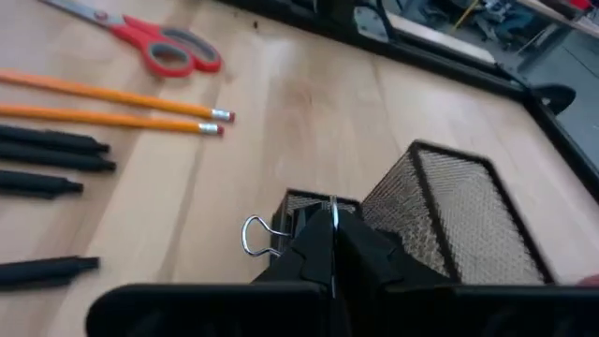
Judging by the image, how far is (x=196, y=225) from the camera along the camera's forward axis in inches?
7.72

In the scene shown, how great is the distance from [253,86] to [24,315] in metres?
0.236

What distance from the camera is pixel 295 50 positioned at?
1.224 feet

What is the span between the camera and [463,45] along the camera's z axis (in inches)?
22.25

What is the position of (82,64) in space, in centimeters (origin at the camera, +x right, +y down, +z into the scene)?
(-18.0, -8.7, 24.6)

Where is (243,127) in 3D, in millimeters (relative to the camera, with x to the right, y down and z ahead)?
(-50, -37, 264)

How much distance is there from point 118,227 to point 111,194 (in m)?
0.025

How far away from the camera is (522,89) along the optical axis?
50.8 cm

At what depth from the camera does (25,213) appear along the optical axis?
167 mm

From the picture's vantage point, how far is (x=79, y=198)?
181 mm

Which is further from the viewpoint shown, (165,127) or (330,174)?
(330,174)

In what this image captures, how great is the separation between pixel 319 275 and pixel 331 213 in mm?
39

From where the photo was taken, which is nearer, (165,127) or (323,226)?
(323,226)

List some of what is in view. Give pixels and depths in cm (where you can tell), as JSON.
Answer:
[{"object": "thin silver wire", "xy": [334, 217]}, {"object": "small black clip", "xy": [260, 233], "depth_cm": 20.8}]

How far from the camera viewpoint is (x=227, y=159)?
23.7cm

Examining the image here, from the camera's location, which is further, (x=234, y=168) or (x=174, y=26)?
(x=174, y=26)

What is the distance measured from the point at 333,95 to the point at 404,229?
0.714 ft

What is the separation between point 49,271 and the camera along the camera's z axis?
149mm
